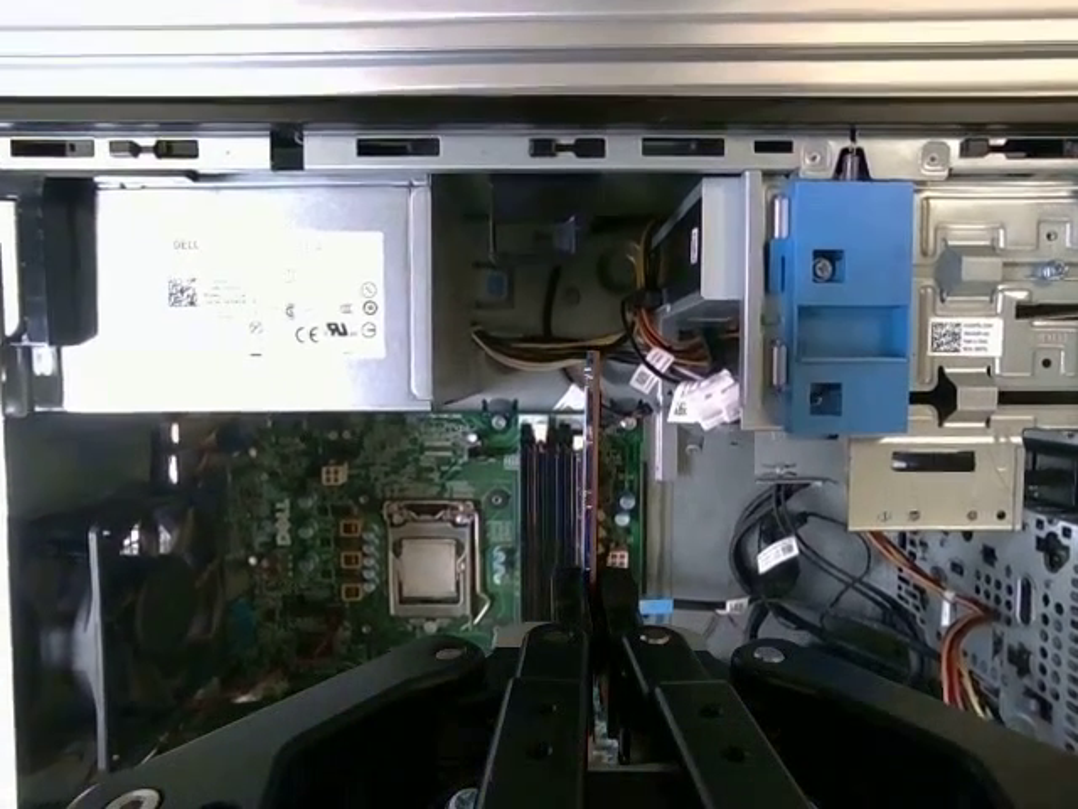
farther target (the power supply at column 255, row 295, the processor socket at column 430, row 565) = the processor socket
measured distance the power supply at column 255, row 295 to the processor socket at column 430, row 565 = 20cm
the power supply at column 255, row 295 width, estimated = 8cm
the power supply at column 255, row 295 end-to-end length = 11cm
